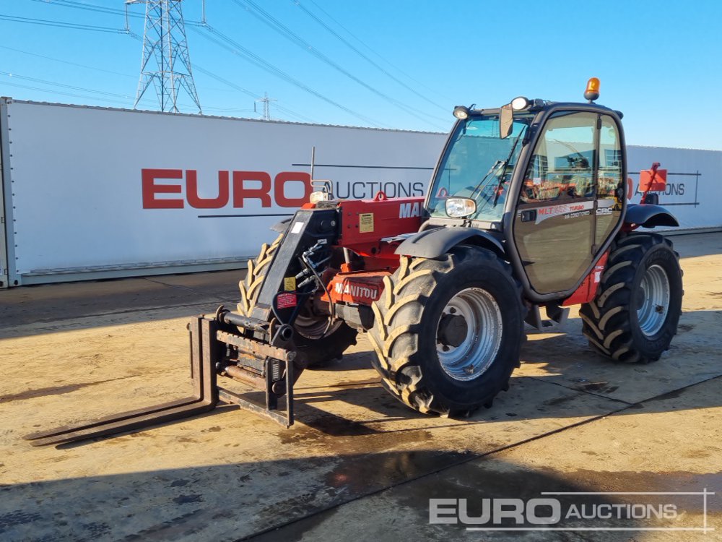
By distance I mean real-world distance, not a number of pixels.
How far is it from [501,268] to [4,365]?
14.9 feet

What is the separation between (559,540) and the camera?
10.2 ft

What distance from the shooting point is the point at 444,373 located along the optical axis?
14.3 feet

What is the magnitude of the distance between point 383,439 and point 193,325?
159 cm

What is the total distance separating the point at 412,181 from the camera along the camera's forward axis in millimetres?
14453

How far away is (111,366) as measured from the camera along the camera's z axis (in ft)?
19.8

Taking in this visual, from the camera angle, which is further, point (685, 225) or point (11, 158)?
point (685, 225)

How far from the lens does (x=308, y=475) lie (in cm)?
372

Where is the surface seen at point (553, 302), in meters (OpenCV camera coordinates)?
(1.64, 0.27, 5.60)

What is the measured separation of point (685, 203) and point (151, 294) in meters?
17.5

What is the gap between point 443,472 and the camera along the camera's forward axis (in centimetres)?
377

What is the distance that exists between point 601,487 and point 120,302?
7.29 m

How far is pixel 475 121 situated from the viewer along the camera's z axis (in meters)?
5.50

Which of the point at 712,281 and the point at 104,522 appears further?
the point at 712,281

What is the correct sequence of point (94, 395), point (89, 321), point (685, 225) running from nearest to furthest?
point (94, 395), point (89, 321), point (685, 225)

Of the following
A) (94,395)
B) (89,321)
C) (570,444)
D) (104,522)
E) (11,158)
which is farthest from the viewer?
(11,158)

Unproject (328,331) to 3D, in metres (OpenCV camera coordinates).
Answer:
(-0.27, 0.51, 5.58)

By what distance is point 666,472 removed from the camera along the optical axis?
3.81 m

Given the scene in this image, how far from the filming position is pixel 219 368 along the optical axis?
4.63 m

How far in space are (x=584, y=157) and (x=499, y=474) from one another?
2991 mm

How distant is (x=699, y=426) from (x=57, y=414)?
4506 millimetres

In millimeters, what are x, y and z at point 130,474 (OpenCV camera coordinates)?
(-1311, 1155, 3740)
